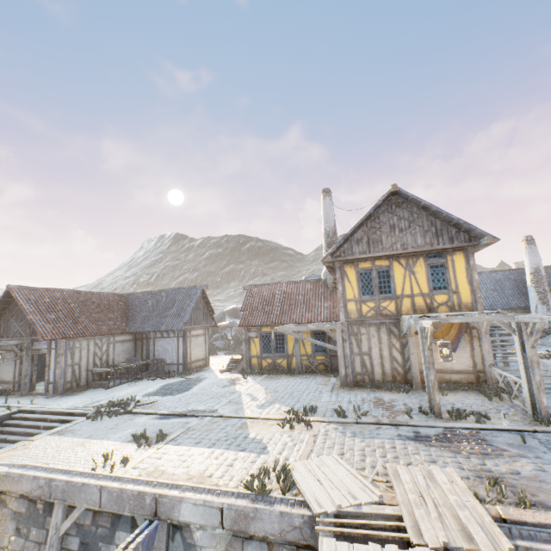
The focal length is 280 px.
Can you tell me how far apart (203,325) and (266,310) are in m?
5.81

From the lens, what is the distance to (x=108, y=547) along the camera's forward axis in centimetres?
572

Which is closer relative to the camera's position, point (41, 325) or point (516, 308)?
point (41, 325)

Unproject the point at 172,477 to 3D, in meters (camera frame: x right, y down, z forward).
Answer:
(-2.30, 4.51, 6.15)

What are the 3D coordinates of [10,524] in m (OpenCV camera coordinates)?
(-6.30, 5.93, 6.56)

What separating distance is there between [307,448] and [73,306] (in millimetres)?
17268

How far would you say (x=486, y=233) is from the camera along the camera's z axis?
36.4ft

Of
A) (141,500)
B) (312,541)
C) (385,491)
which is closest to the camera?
(312,541)

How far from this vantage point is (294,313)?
17.3 m

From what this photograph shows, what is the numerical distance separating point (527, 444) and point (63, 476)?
11027 millimetres

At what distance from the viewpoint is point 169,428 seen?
912 centimetres

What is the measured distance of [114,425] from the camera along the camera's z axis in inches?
381

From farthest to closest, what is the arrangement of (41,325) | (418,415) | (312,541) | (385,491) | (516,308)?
(516,308)
(41,325)
(418,415)
(385,491)
(312,541)

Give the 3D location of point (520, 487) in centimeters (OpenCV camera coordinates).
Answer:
(416, 360, 468)

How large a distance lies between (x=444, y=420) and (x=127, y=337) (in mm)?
18795

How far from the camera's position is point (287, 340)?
17.0m

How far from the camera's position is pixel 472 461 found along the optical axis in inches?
238

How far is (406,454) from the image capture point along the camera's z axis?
257 inches

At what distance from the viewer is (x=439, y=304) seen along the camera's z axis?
1209 cm

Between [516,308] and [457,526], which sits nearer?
[457,526]

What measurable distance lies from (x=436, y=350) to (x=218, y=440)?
31.5ft

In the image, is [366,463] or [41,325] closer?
[366,463]

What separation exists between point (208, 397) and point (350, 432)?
696 cm
